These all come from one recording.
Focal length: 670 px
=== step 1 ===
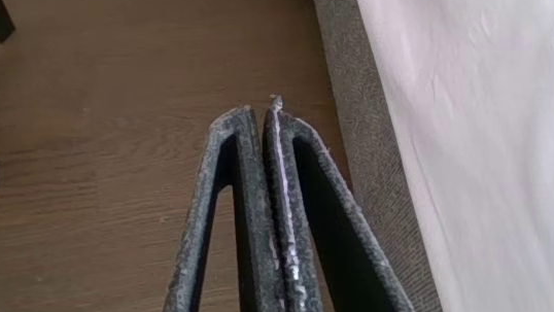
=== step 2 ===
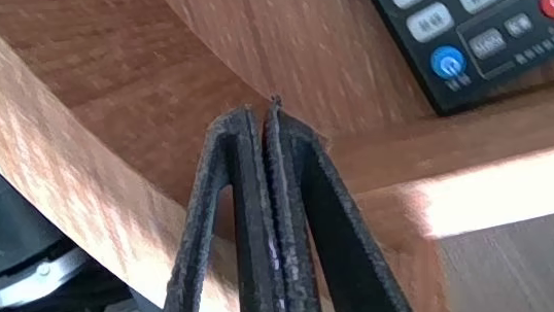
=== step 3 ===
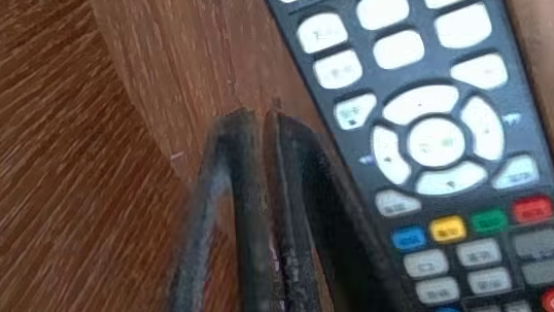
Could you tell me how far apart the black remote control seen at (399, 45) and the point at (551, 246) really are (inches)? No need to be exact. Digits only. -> 3
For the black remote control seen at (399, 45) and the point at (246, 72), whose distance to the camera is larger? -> point at (246, 72)
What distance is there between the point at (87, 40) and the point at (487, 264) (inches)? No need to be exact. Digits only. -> 5
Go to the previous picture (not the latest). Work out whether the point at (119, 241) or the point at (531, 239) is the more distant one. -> point at (531, 239)
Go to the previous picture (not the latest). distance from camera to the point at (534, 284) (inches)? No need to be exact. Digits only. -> 27
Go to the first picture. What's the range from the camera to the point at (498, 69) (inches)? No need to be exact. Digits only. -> 16
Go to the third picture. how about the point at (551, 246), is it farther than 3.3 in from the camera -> Yes.
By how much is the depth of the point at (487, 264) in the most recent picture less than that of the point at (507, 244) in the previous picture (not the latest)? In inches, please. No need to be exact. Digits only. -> 20
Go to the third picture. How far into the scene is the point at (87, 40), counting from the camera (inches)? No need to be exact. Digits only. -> 7
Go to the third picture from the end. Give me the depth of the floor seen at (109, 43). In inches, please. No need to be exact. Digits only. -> 37
